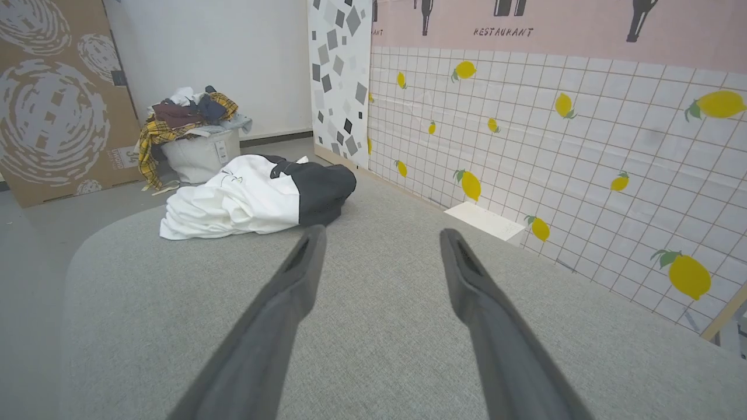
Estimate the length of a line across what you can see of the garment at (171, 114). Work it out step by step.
Physical size ~ 19.9 cm
Edges: (154, 110), (198, 122)
Size in the image = sqrt((198 - 154)**2 + (122 - 110)**2) = 46 px
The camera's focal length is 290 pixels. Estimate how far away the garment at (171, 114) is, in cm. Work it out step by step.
Distance = focal length * physical size / size in the image = 290 * 19.9 / 46 = 125.5 cm
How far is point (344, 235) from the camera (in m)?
0.40
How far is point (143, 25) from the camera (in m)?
1.33
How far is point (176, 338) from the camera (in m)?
0.25
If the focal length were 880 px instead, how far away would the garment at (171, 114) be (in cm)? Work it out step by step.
Distance = focal length * physical size / size in the image = 880 * 19.9 / 46 = 380.7 cm
